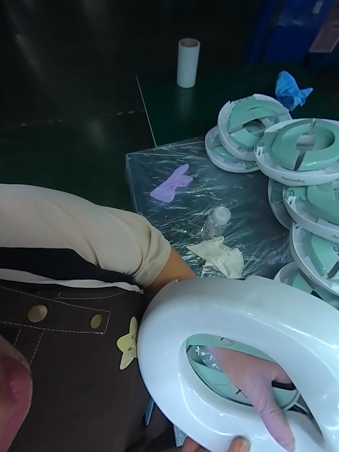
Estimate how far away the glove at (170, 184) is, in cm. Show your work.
Opposite edges: (152, 197), (188, 164)
Physical size ≈ 18.6 cm
Size in the image = √((188 − 152)² + (197 − 164)²) = 49 px
Focal length ≈ 180 px
Depth = focal length × physical size / size in the image = 180 × 18.6 / 49 = 68.3 cm
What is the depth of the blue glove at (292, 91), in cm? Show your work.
Opposite edges: (275, 83), (305, 102)
Physical size ≈ 16.7 cm
Size in the image = √((305 − 275)² + (102 − 83)²) = 36 px
Depth = focal length × physical size / size in the image = 180 × 16.7 / 36 = 83.5 cm
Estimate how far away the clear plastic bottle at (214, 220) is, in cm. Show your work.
Opposite edges: (224, 206), (207, 240)
Physical size ≈ 11.1 cm
Size in the image = √((224 − 207)² + (240 − 206)²) = 38 px
Depth = focal length × physical size / size in the image = 180 × 11.1 / 38 = 52.6 cm
